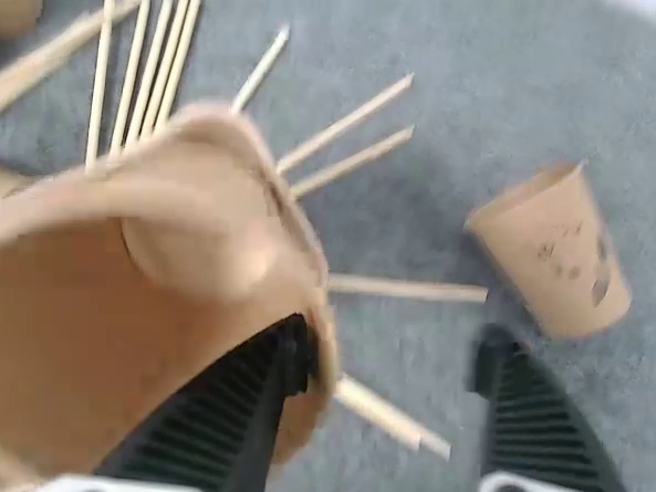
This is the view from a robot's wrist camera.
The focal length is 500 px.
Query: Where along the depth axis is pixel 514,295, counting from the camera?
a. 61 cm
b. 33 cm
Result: b. 33 cm
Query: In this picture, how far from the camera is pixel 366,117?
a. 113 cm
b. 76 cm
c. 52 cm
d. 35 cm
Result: d. 35 cm
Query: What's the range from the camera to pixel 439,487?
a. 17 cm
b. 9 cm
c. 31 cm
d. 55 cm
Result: c. 31 cm
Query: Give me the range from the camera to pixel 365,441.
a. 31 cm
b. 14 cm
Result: a. 31 cm
